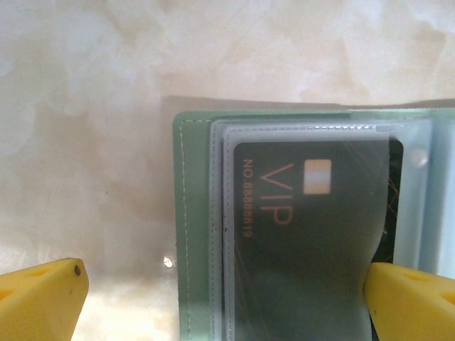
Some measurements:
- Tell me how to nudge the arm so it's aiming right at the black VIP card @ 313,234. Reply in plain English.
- Move 2.8 cm to the right and 1.5 cm up to align with the black VIP card @ 313,234.
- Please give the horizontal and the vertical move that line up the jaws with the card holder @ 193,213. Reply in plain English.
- 1.0 cm to the left and 1.9 cm up to line up with the card holder @ 193,213.
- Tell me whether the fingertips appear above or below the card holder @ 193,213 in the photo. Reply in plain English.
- The fingertips appear below the card holder @ 193,213 in the photo.
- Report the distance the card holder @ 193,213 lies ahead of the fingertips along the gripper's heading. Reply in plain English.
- 0.8 cm in the pointing direction.
